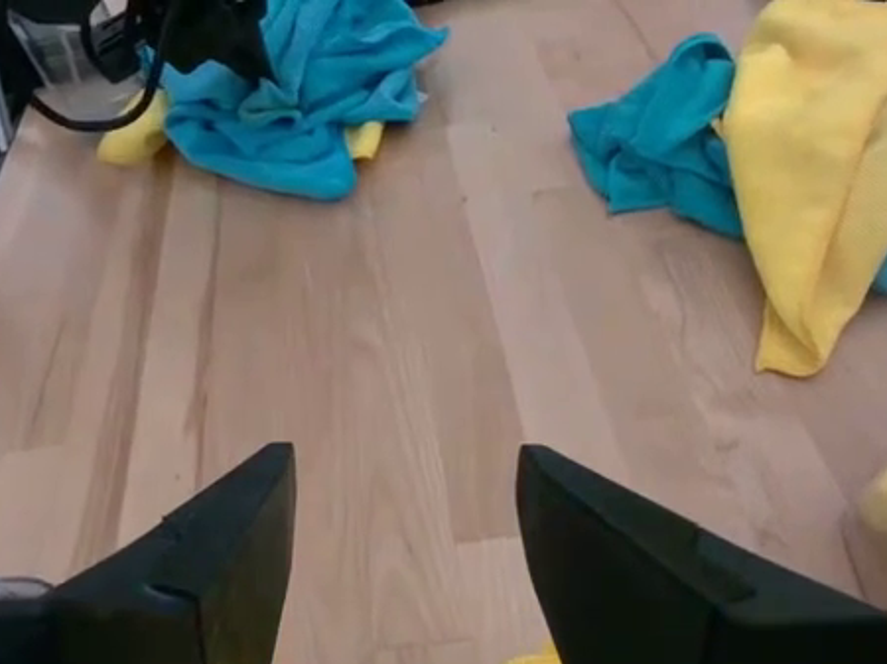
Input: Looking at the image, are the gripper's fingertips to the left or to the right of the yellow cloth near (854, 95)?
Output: left
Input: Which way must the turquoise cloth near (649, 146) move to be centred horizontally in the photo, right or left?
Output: left
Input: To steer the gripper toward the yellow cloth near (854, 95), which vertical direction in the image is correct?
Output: up
